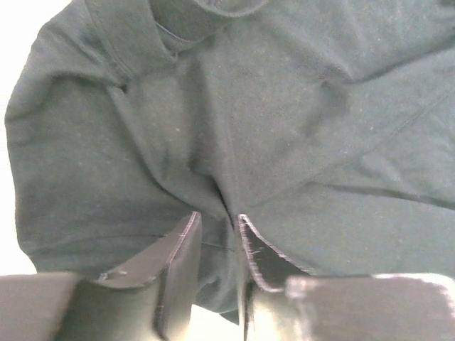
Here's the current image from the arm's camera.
Relative to the gripper, the cloth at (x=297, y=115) is on the right.
The approach-axis offset between the TCP and the cloth is 9.1 cm.
